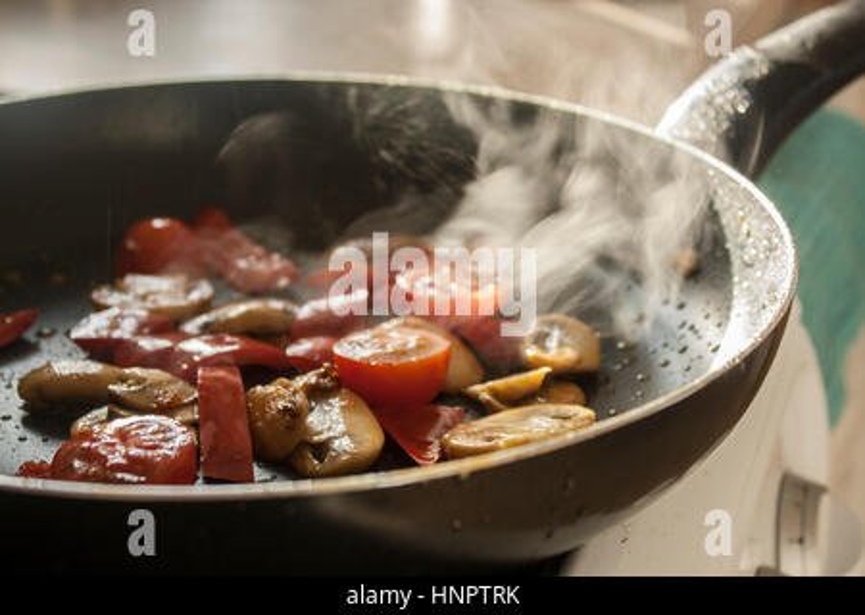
Less than 60 cm from the camera: is that where the sliced mushroom at [102, 387] is? Answer yes or no.

Yes.

If I'm looking through this camera, how far away is the red tomato piece at [129, 452]? Tell me briefly.

It's 33.2 cm away.

I need the actual distance from the red tomato piece at [129, 452] to the red pepper piece at [223, 425], not the on-screen one. Tell me briefly.

Straight line: 3.6 cm.

